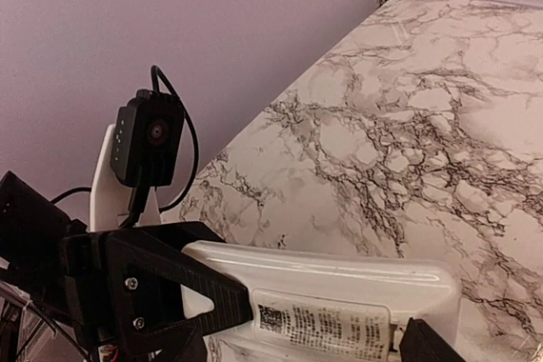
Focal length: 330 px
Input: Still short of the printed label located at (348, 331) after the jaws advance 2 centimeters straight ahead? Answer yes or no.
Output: no
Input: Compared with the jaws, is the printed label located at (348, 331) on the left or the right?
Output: right
